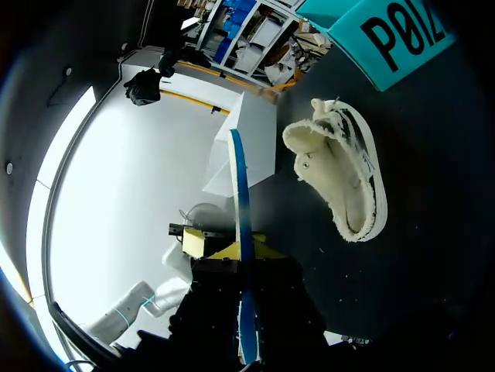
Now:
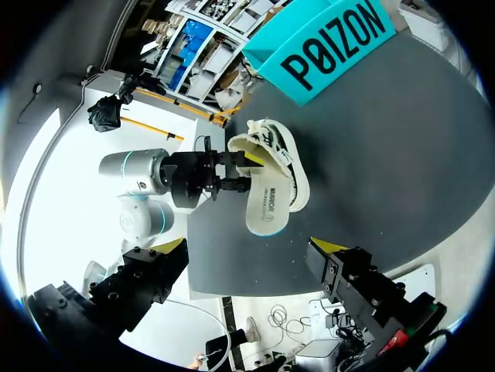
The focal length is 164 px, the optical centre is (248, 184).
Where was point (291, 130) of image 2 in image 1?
[368, 122]
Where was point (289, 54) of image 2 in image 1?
[372, 15]
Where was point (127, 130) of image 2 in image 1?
[167, 103]
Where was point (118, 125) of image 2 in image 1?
[158, 98]
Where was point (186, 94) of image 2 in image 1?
[232, 67]
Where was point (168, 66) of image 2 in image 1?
[212, 39]
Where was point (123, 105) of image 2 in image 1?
[163, 78]
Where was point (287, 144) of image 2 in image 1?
[366, 142]
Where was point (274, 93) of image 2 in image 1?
[341, 68]
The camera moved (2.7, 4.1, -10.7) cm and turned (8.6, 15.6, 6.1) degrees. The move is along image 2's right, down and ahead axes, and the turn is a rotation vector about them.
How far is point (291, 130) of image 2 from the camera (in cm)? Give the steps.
Same point in image 1: (368, 122)
Lens distortion: too large to triangulate
Estimated depth ≈ 38.7 cm
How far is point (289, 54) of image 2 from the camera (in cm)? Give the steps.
Same point in image 1: (372, 15)
Lens distortion: too large to triangulate
Estimated depth ≈ 24.6 cm
